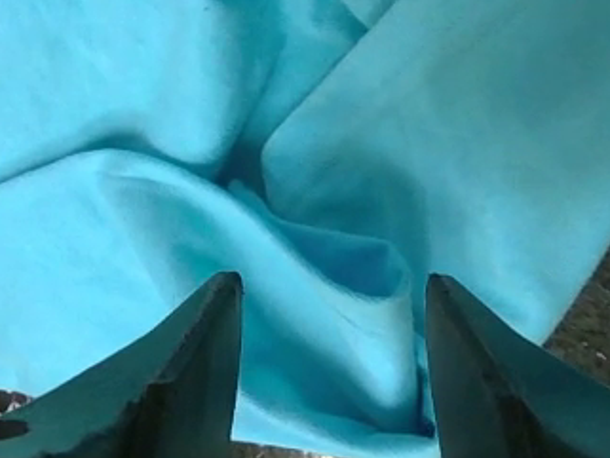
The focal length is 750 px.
- am i right that the surface at (261, 234) is further from camera than the surface at (590, 27)
- Yes.
- camera to the surface at (297, 94) distance pls
Report lengths in centimeters. Reply in plain English.
- The photo places the surface at (297, 94) at a depth of 19 centimeters.
- Assess if the surface at (194, 430) is at a larger distance from the camera than the surface at (249, 270).
- No.
